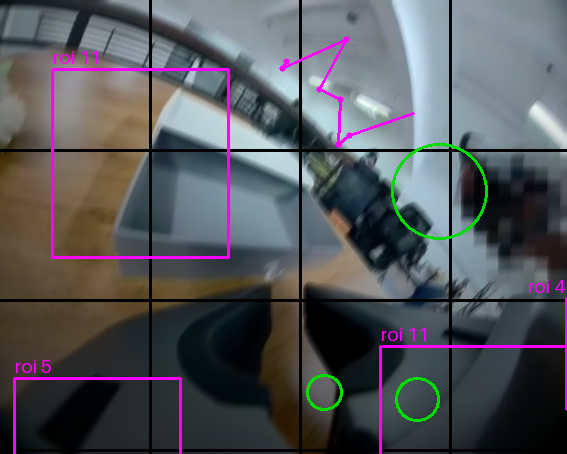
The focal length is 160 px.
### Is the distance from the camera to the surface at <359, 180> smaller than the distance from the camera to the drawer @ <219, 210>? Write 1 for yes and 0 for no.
0

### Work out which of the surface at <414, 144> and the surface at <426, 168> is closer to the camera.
the surface at <414, 144>

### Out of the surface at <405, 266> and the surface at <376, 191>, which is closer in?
the surface at <376, 191>

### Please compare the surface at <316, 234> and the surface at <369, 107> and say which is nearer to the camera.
the surface at <316, 234>

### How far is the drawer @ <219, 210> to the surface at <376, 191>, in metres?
1.93 m

